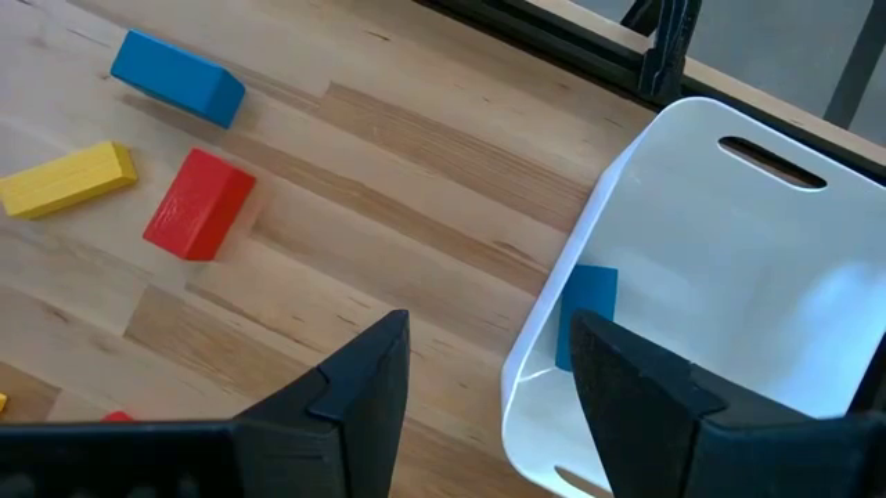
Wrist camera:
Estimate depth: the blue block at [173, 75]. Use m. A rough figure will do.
0.26 m.

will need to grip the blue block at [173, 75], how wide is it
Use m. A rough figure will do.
0.03 m.

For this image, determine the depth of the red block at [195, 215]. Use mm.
255 mm.

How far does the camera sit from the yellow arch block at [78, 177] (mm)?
271 mm.

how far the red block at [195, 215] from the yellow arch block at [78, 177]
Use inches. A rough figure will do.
3 in.

